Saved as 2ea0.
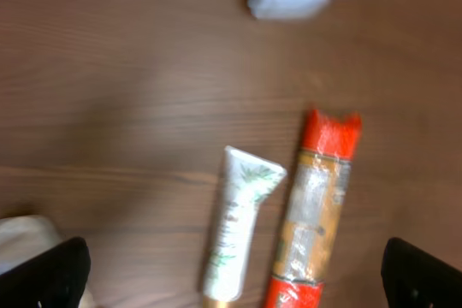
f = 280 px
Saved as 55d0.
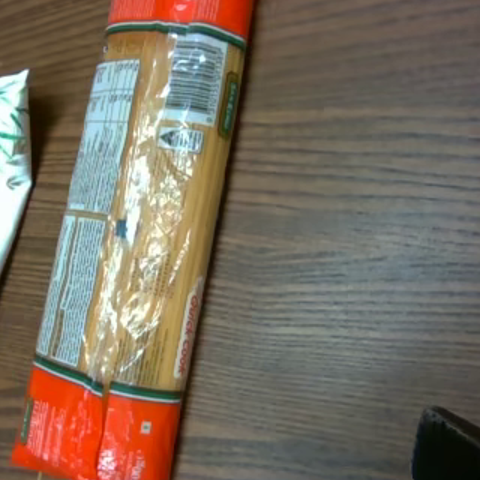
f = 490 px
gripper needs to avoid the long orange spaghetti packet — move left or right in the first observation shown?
left

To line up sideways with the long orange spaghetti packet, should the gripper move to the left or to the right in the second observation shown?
left

